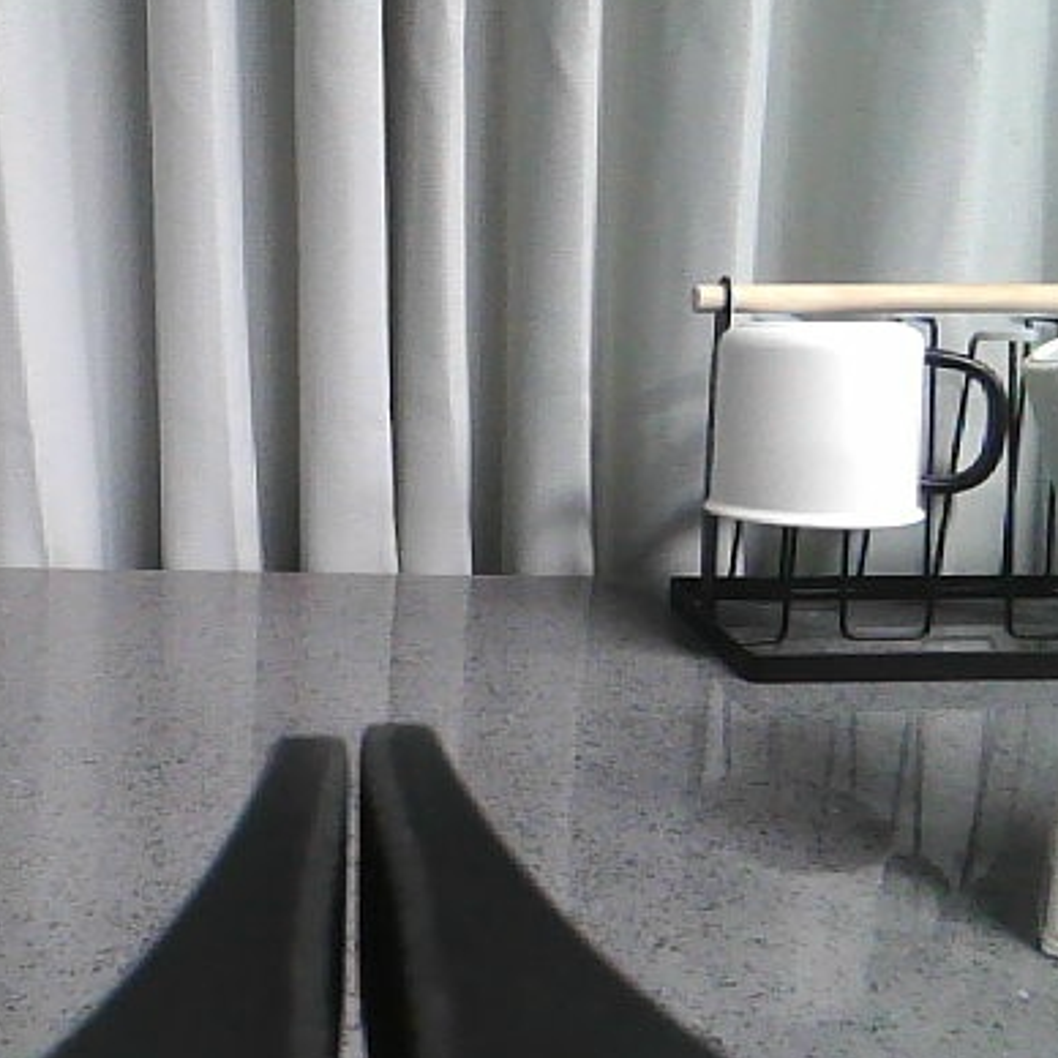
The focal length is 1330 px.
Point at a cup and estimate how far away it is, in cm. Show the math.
Pixel: (822, 402)
Endpoints: (857, 323), (857, 527)
Span in the image = 527 − 323 = 204 px
Physical span ≈ 8.9 cm
Distance = focal length × physical span / span in the image = 1330 × 8.9 / 204 = 58.0 cm
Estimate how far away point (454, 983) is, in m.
0.076
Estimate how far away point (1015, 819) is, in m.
0.477
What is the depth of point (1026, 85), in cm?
76.3
